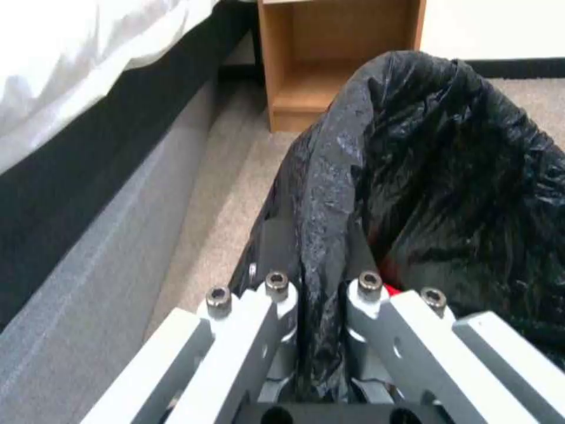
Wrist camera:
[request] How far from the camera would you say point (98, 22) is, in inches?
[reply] about 12.3 inches
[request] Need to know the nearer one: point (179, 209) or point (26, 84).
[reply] point (26, 84)
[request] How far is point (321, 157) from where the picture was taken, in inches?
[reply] about 4.7 inches
